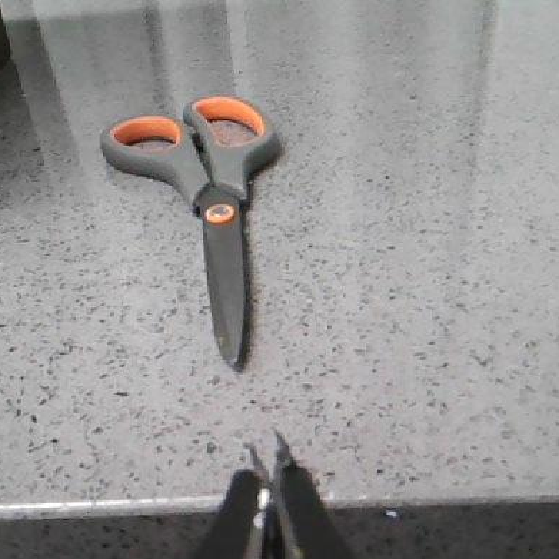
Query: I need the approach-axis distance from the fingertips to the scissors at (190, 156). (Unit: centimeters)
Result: 21
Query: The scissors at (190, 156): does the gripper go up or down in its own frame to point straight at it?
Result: up
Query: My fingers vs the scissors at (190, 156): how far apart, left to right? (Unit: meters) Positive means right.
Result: -0.03
